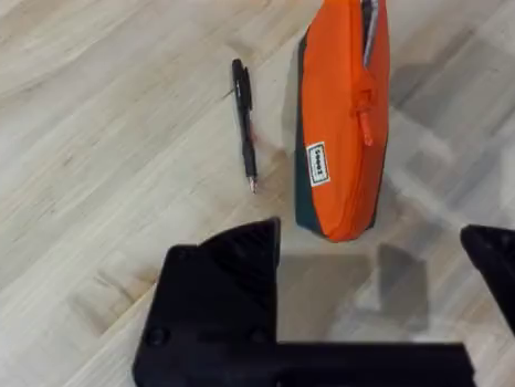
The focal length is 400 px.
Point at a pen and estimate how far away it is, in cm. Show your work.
Location: (244, 119)
Opposite edges: (239, 58), (250, 189)
Size in the image = √((250 − 239)² + (189 − 58)²) = 131 px
Physical size ≈ 13.8 cm
Distance = focal length × physical size ÷ size in the image = 400 × 13.8 ÷ 131 = 42.1 cm
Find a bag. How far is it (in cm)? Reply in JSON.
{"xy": [339, 122], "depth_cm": 32.7}
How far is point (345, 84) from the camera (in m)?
0.323
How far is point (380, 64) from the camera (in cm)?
34.5
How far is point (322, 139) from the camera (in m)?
0.349
